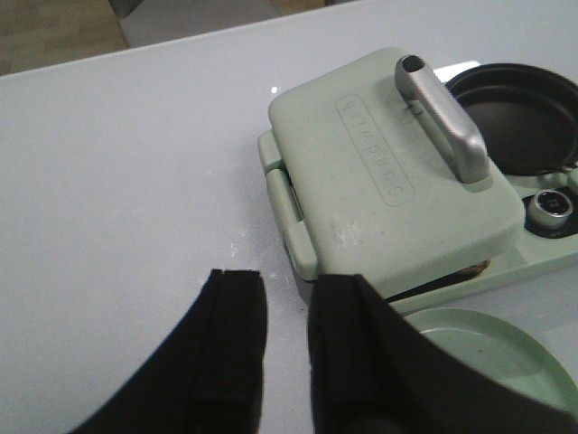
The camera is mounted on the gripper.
What's the camera depth reading for the surface at (539, 23), in mm? Number only.
712
How far back from the lens is the surface at (3, 248), in mm? Number only.
512
Which sits further from the lens, the surface at (436, 411) or the surface at (65, 190)?
surface at (65, 190)
please estimate depth for the surface at (443, 100)
Use mm. Number only.
366
I want to know how far the surface at (332, 195) is from the camera. Use mm. Number only.
390
Compute the depth of the surface at (546, 372) in camera coordinates. Use mm. Number only.
371
